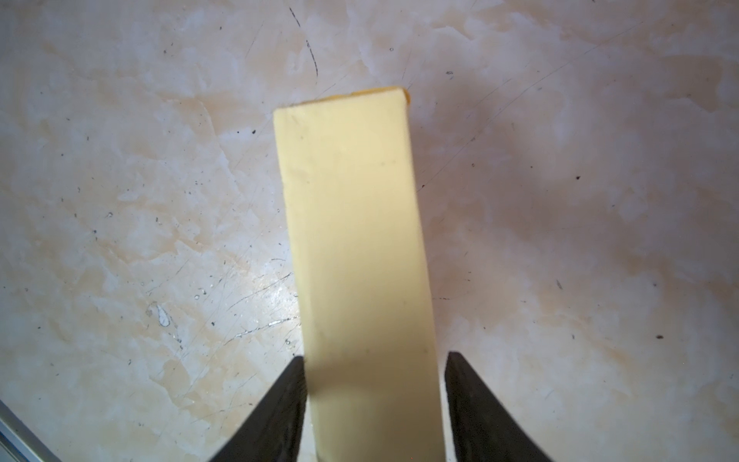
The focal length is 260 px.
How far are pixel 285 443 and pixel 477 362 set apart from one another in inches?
5.61

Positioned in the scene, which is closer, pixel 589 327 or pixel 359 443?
pixel 359 443

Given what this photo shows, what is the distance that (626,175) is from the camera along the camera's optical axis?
0.16 meters

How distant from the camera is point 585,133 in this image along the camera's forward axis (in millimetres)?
164

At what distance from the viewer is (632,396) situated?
0.17 meters

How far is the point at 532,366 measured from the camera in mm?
176

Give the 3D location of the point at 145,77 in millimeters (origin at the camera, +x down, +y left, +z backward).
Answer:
(-102, 169, -190)

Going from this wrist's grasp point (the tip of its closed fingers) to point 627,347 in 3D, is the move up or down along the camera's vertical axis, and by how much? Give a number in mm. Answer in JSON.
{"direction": "down", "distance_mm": 25}

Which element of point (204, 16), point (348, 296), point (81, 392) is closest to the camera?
point (348, 296)

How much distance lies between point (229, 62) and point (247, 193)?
8.7cm

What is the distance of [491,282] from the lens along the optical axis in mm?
175

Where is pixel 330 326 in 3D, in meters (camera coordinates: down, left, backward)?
(0.028, 0.013, -0.077)

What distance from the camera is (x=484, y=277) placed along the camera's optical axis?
0.17m

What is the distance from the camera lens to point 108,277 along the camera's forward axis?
202 mm

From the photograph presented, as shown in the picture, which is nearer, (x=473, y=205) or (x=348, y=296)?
(x=348, y=296)

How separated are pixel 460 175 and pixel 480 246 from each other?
1.83 inches

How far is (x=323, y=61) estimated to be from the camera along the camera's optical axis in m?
0.18

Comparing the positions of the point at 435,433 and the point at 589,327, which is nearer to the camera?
the point at 435,433

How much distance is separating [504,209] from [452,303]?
0.224 feet

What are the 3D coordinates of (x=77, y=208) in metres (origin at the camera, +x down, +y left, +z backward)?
(-0.013, 0.232, -0.202)

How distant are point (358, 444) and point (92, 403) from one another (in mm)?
270

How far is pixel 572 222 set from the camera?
168 mm

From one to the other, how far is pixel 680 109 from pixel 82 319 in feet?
1.46

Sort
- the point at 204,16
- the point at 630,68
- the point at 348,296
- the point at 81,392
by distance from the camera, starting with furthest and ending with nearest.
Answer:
1. the point at 81,392
2. the point at 204,16
3. the point at 630,68
4. the point at 348,296

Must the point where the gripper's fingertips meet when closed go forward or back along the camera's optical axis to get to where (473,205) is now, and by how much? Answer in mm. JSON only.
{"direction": "forward", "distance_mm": 79}

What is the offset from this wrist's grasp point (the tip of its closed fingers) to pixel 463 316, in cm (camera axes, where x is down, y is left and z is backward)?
(0.8, -6.2, -8.4)

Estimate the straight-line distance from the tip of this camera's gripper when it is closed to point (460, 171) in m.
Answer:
0.13
